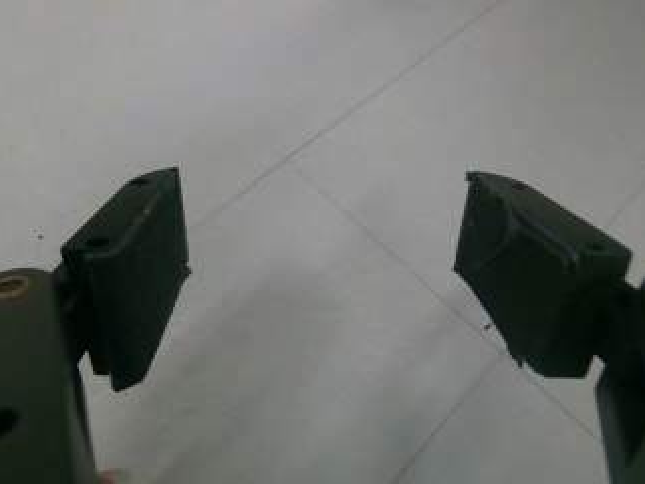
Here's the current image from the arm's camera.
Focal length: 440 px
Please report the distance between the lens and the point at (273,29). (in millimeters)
185 mm.
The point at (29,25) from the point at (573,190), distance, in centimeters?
22.4 cm.
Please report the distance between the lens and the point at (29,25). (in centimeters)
17.6 cm.
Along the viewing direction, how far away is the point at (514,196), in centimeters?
9.2 cm.
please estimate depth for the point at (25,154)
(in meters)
0.148 m.
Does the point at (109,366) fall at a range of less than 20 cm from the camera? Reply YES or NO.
YES.
